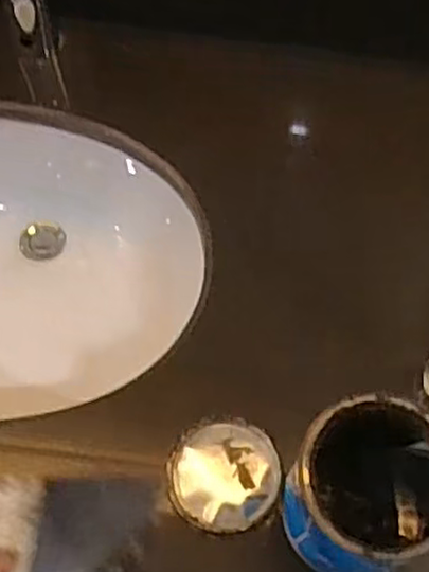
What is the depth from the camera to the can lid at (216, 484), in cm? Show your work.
Opposite edges: (223, 419), (223, 535)
True size across the line of sight ≈ 9.3 cm
Size in the image = 535 - 419 = 116 px
Focal length ≈ 740 px
Depth = focal length * true size / size in the image = 740 * 9.3 / 116 = 59.3 cm
